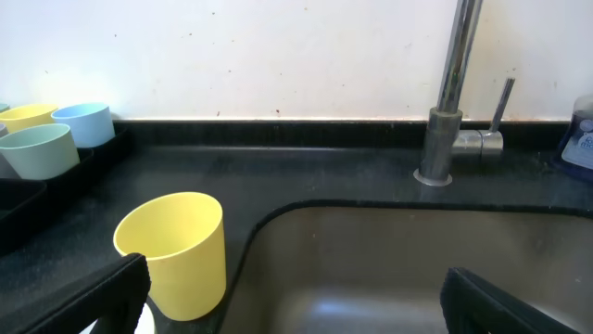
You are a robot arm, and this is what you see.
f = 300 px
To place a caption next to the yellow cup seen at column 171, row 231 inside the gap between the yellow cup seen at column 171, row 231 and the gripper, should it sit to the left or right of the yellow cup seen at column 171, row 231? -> right
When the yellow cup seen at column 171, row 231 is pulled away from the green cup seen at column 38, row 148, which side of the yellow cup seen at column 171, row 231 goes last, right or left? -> left
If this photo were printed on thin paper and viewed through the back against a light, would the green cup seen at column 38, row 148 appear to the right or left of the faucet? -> right
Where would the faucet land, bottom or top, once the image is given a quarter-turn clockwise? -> bottom
